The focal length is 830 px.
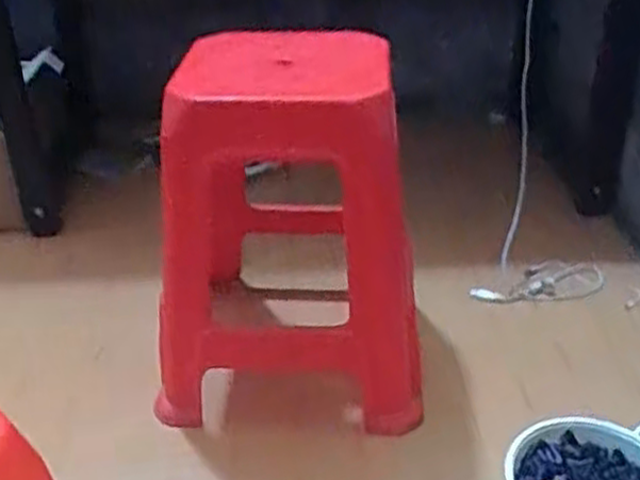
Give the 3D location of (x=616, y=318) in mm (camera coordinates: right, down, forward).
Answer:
(495, 132, 1406)

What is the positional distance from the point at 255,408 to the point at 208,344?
0.421ft

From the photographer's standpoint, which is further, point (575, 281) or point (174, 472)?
point (575, 281)

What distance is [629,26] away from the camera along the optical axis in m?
1.48

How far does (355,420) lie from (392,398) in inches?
2.45

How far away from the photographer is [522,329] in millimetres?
1435

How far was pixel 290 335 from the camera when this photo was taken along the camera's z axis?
1.10 metres

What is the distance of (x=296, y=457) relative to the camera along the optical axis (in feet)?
3.94

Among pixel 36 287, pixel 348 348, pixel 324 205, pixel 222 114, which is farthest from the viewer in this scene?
pixel 36 287

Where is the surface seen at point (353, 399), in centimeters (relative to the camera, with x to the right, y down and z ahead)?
(4.7, 22.6, 117.2)

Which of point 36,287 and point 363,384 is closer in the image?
point 363,384

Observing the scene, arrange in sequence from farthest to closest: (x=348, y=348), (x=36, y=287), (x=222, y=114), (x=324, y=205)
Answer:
(x=36, y=287) > (x=324, y=205) > (x=348, y=348) > (x=222, y=114)

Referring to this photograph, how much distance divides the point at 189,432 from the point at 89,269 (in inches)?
20.81

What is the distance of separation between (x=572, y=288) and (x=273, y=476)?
0.62 m

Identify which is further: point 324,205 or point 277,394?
point 324,205

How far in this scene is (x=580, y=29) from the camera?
1.48 meters

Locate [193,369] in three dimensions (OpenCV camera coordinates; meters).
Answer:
(-0.174, 0.179, 1.129)

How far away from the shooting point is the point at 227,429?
1.18 m

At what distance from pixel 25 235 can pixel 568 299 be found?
1.00m

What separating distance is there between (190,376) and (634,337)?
0.74 meters

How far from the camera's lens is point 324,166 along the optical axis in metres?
1.22

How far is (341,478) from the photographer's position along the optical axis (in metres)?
1.21

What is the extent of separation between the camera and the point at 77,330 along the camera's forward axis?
1.54 metres
